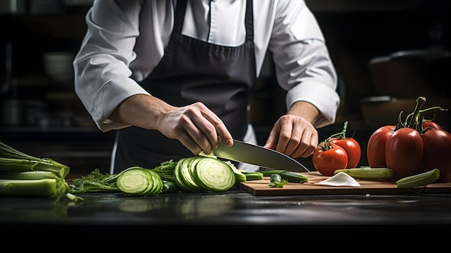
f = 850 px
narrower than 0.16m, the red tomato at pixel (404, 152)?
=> yes
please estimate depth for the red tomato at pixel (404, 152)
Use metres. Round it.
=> 1.4m
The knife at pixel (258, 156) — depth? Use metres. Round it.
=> 1.5m
